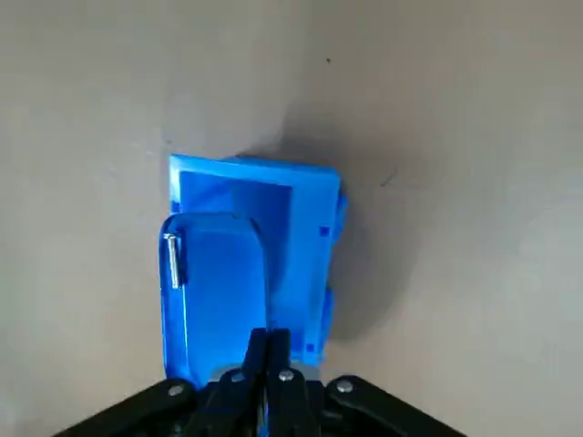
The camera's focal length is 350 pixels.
farther one between the open blue storage box at <305, 214> and the small blue parts tray at <214, 291>: open blue storage box
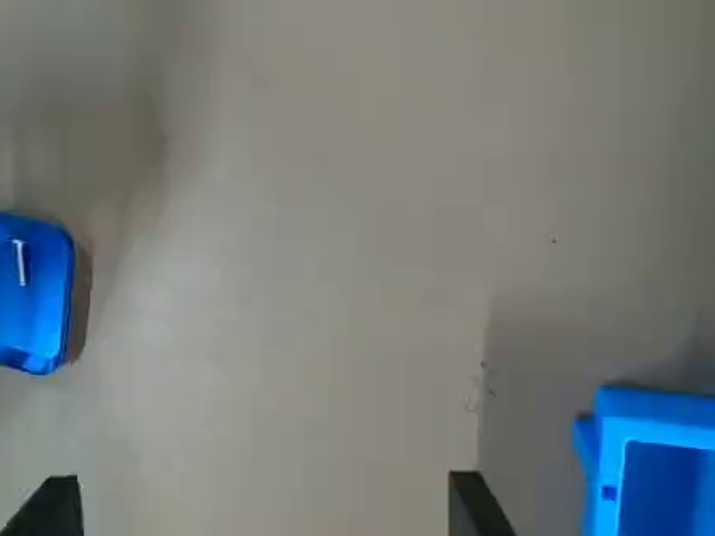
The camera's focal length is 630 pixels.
farther one between pixel <417, 298> and pixel <673, 441>: pixel <417, 298>
